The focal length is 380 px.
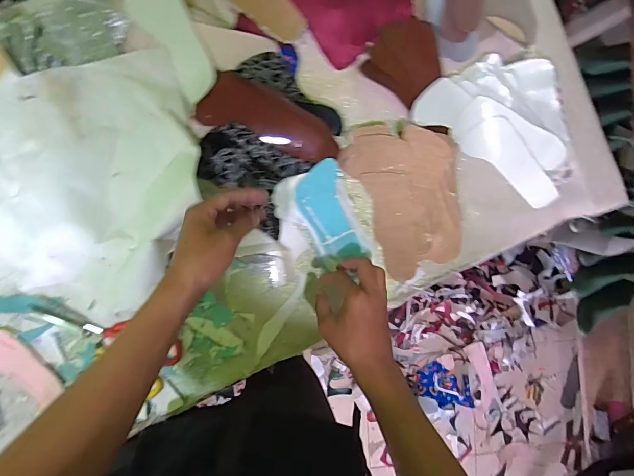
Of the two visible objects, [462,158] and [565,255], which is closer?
[462,158]

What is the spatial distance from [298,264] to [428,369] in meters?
1.061

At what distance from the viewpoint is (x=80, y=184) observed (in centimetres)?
52.0

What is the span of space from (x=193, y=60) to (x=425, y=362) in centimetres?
128.6

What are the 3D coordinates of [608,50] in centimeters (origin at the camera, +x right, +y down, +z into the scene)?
(78.3, -50.4, 102.7)

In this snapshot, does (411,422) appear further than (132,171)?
No

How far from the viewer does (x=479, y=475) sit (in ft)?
4.825

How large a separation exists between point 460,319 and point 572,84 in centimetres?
100.5

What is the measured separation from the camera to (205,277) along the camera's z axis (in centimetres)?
38.6

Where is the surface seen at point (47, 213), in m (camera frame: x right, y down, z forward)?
(-0.369, -0.034, 0.524)

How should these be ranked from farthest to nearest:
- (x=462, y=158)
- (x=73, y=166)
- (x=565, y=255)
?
(x=565, y=255) → (x=462, y=158) → (x=73, y=166)

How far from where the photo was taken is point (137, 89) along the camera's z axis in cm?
52.5

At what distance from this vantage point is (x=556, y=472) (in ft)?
4.988

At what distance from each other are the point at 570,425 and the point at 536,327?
1.394ft

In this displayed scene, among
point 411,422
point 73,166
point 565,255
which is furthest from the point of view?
point 565,255

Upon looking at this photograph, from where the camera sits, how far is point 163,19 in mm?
502

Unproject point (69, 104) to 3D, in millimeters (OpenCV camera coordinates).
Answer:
(-325, -175, 502)

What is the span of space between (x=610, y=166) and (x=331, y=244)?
0.455 meters

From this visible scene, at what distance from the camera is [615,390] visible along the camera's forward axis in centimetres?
125.8

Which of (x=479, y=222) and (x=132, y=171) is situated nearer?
(x=132, y=171)

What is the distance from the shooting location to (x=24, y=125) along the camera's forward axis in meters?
0.496

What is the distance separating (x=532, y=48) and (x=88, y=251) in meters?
0.705

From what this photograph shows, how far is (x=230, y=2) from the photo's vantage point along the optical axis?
52.9cm
